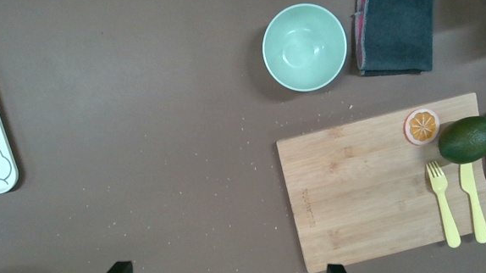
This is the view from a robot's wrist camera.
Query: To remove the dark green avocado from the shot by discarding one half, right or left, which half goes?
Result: right
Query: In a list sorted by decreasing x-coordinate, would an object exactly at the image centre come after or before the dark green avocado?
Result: after
